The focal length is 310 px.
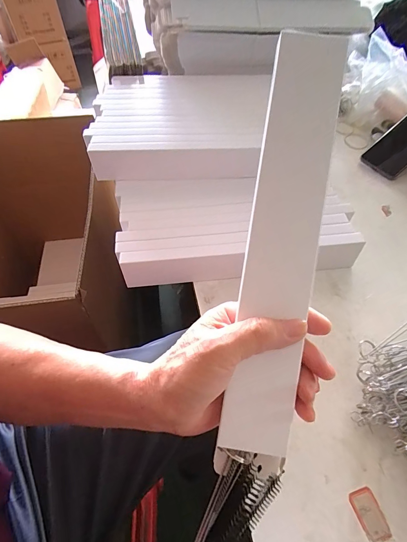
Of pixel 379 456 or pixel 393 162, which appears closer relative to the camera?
pixel 379 456

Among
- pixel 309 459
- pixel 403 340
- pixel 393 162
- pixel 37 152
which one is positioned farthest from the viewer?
pixel 37 152

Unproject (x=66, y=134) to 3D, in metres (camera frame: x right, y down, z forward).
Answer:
(-0.397, -0.396, 0.898)

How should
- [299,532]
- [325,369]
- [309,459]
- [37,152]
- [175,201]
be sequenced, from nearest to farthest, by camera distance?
[325,369]
[299,532]
[309,459]
[175,201]
[37,152]

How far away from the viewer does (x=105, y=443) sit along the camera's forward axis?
0.357 m

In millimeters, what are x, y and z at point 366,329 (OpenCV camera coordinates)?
(199, 72, 377)

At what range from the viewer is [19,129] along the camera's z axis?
0.861m

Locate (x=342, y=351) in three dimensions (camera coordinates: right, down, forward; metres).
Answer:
(0.161, 0.094, 0.358)

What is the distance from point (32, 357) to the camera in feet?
0.880

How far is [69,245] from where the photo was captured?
1.175 meters

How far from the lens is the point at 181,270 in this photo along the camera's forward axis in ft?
1.310

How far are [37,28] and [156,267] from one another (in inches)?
89.44

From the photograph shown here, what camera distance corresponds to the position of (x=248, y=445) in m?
0.224

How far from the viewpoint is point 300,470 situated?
0.289 meters

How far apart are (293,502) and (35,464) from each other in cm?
27.4

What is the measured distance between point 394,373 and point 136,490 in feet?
1.029

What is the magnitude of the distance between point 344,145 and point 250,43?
26.0 cm

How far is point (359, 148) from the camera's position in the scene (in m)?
0.598

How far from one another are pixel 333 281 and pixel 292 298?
218 mm

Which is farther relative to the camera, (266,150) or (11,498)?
(11,498)

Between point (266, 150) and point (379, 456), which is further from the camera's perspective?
point (379, 456)

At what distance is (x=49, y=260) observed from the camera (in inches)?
46.14

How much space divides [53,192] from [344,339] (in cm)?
102.3
